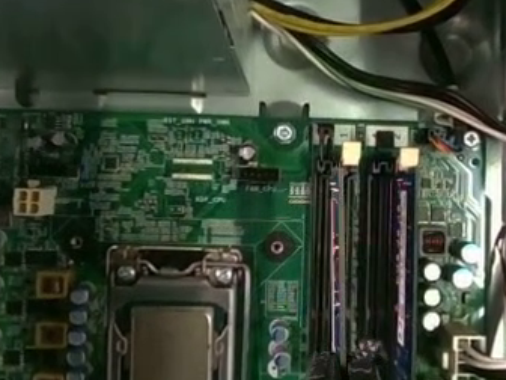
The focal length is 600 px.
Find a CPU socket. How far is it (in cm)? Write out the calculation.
Position in the image: (176, 300)
Endpoints: (109, 338), (246, 338)
Size in pixels = 246 − 109 = 137 px
Real size ≈ 5.0 cm
Depth = focal length × real size / size in pixels = 600 × 5.0 / 137 = 21.9 cm
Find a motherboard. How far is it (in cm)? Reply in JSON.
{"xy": [73, 285], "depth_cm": 22.1}
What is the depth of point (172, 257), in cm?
22.3
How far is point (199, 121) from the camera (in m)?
0.229
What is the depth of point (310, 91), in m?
0.241
